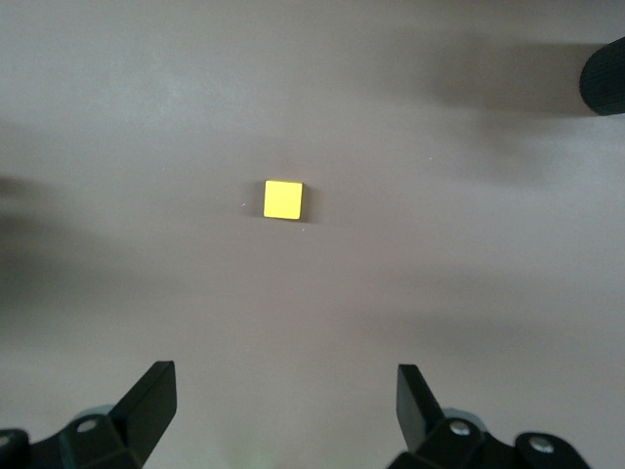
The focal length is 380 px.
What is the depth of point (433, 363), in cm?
60.8
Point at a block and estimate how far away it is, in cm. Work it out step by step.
Position in the image: (283, 194)
Edge pixels: (281, 218), (284, 181)
Size in the image = √((284 - 281)² + (218 - 181)²) = 37 px
Real size ≈ 5.1 cm
Distance = focal length × real size / size in the image = 380 × 5.1 / 37 = 52.4 cm
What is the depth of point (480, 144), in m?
0.544
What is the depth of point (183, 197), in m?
0.568
